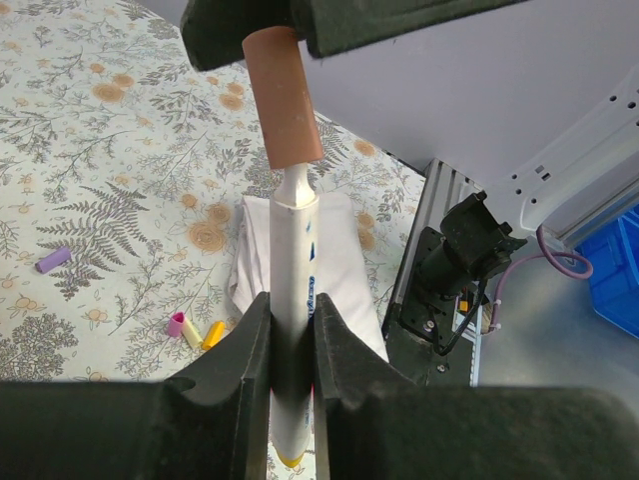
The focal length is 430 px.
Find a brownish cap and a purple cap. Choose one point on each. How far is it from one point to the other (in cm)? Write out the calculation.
Brownish cap: at (271, 45), depth ≈ 9.4 cm
Purple cap: at (61, 255), depth ≈ 41.2 cm
Offset across the image ≈ 23.1 cm
Depth offset = 41.2 − 9.4 = 31.8 cm
Distance = √(offset across the image² + depth offset²) = √(23.1² + 31.8²) = 39.3 cm
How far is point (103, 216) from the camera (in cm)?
46.5
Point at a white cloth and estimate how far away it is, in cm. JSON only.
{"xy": [340, 269], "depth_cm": 51.1}
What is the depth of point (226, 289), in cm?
46.9
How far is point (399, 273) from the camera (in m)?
0.592
